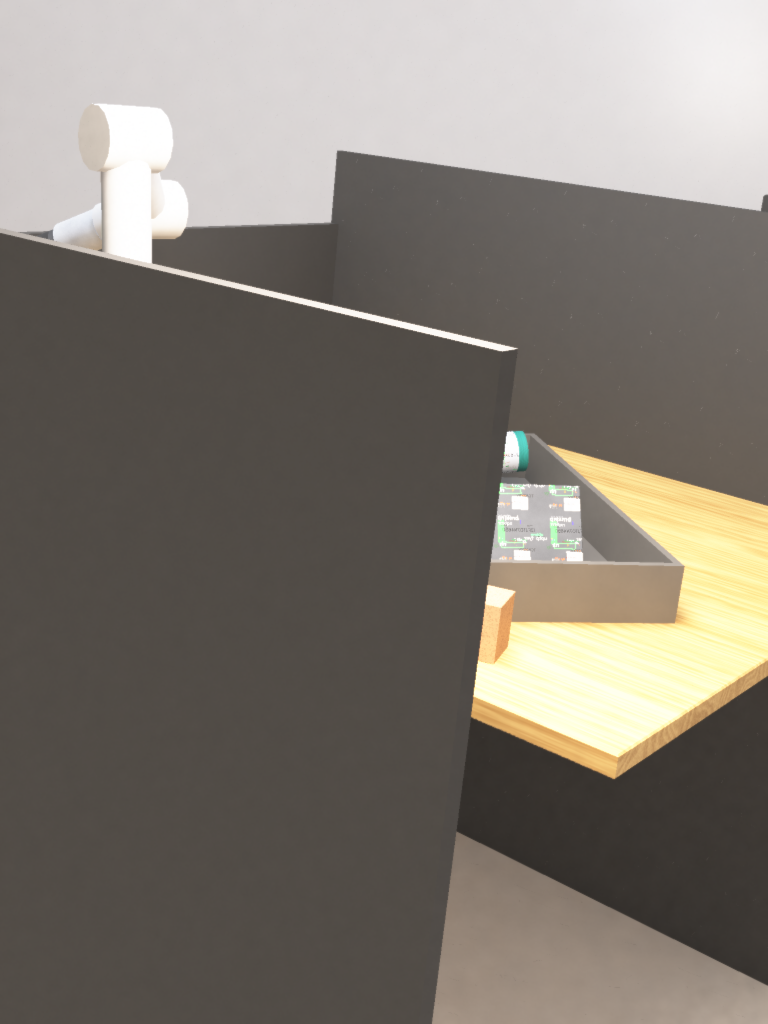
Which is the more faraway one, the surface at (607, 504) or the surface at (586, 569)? The surface at (607, 504).
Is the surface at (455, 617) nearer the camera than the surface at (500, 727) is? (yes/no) Yes.
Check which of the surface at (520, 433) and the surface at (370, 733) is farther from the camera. The surface at (520, 433).
